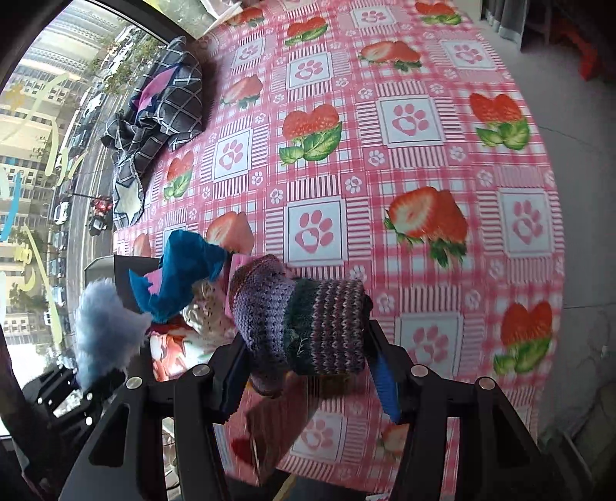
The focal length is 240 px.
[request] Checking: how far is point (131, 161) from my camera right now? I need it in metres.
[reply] I'd estimate 0.340 m.
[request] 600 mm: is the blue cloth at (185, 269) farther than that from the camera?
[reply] No.
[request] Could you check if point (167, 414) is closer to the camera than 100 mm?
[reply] Yes.
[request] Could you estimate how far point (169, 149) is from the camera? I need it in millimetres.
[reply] About 364 mm from the camera.
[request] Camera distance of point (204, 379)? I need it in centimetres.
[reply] 6.7 cm from the camera.
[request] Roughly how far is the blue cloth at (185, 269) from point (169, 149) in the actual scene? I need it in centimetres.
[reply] I'd say 29.2 cm.
